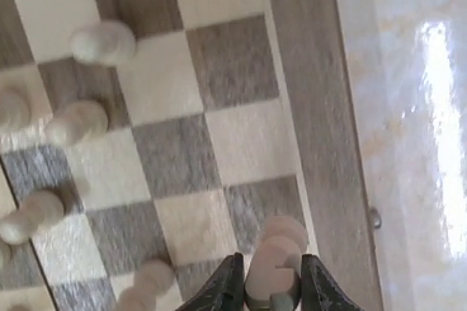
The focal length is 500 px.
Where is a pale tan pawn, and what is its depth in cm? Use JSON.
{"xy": [39, 212], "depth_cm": 19.3}
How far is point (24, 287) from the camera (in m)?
0.221
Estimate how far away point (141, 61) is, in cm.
18.6
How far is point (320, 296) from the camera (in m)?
0.107
